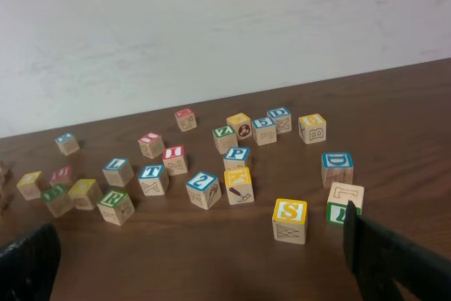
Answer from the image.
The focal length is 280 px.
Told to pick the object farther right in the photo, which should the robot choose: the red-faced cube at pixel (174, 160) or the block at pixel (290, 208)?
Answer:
The block
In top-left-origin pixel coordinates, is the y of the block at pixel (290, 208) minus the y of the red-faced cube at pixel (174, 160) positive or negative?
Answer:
Positive
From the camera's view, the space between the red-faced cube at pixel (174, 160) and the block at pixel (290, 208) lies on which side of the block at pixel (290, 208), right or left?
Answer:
Left
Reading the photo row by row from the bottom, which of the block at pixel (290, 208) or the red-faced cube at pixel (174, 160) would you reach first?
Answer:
The block
